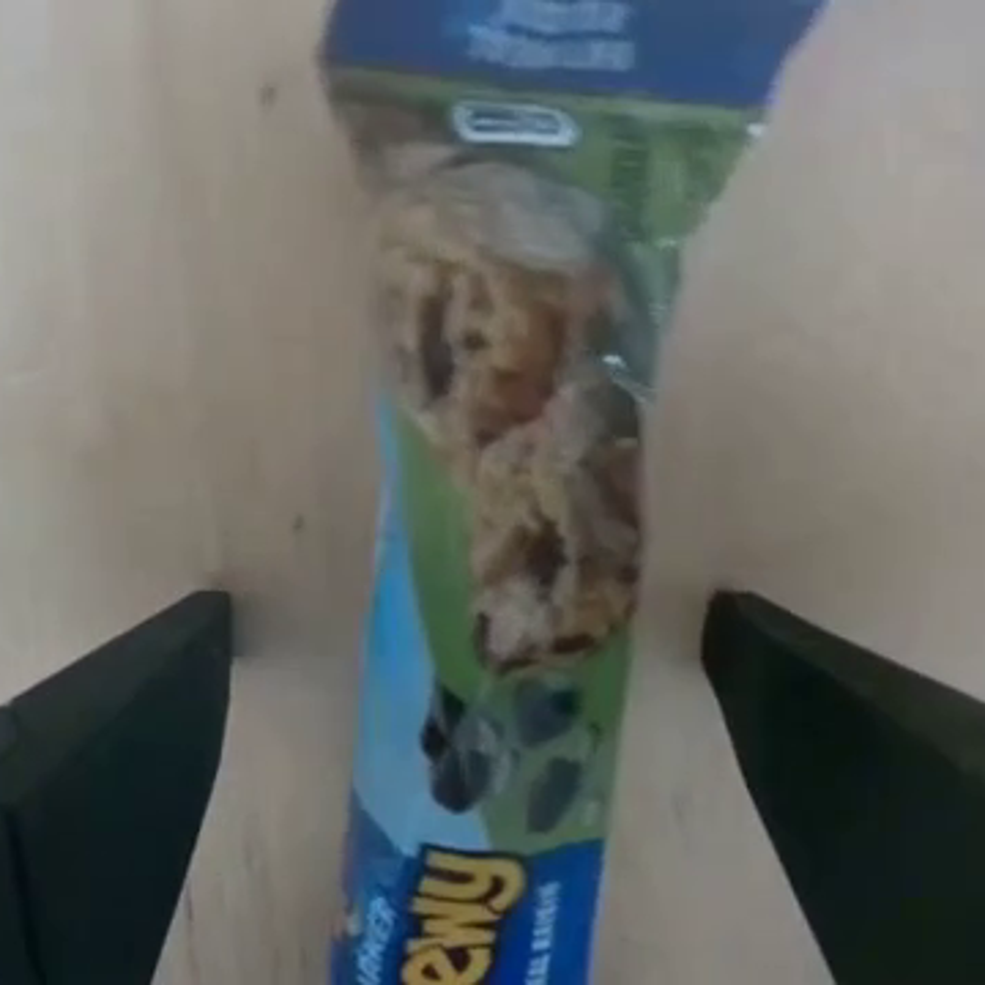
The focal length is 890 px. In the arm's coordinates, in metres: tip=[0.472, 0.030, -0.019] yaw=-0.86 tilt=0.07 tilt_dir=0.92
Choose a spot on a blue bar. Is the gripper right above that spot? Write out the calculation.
Blue bar: pixel (521, 521)
Spot straight below the gripper: (478, 641)
Gap right in the picture: about 0.002 m
Gap up in the picture: about 0.024 m
Picture right, in the arm's axes = (cos(yaw), sin(yaw)) = (cos(-0.86), sin(-0.86)) = (0.652, -0.758)
Picture up, in the arm's axes = (-sin(yaw), cos(yaw)) = (0.758, 0.652)
Move = gap right * picture right + gap up * picture up = 0.002 * (0.652, -0.758) + 0.024 * (0.758, 0.652) = (0.019, 0.014) m
New position = tip + move = (0.472, 0.030) + (0.019, 0.014) = (0.491, 0.044) m
Length of the move = sqrt(0.019^2 + 0.014^2) = 0.024 m
Lined up (within 0.02 m)? 0.024 >= 0.02, so no
